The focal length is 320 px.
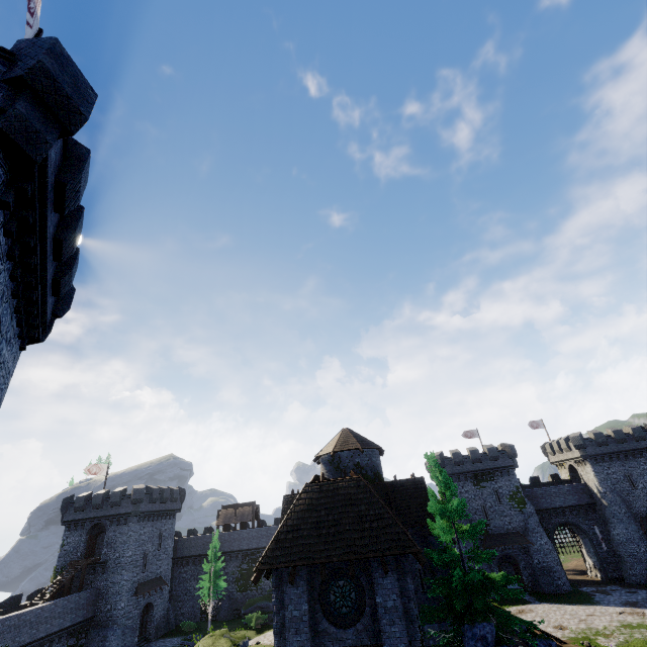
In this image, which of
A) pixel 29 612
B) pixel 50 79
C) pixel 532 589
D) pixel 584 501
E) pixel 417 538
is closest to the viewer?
pixel 50 79

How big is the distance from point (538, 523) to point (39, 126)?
59.3m

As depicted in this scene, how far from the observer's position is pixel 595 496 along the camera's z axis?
4534cm

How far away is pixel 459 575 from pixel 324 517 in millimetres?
6402

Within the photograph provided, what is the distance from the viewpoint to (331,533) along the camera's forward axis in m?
14.7

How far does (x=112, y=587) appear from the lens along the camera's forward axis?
125 ft

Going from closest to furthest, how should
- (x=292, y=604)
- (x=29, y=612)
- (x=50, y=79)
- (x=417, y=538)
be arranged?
(x=50, y=79) → (x=292, y=604) → (x=417, y=538) → (x=29, y=612)

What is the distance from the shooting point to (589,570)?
45312mm

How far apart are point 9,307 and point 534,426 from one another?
68300 millimetres

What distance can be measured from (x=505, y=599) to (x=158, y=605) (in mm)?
44170

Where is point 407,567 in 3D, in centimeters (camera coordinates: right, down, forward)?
(356, 1028, 1362)

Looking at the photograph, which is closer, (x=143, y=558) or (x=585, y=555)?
(x=143, y=558)

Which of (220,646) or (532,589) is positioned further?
(532,589)

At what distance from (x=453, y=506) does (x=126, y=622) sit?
44.4 meters

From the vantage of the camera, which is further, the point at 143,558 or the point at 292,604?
the point at 143,558

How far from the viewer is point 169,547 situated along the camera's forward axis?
4700 cm

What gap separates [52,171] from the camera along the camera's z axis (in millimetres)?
8625

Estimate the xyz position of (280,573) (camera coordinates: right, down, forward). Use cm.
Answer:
(-189, 1100, 1422)

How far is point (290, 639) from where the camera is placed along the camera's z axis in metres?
13.0

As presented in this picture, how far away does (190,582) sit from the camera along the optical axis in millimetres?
49188

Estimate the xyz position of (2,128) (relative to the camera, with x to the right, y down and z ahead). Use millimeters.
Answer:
(-6558, -3976, 6609)

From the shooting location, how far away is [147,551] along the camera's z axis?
42.4m

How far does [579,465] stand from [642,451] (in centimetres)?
783
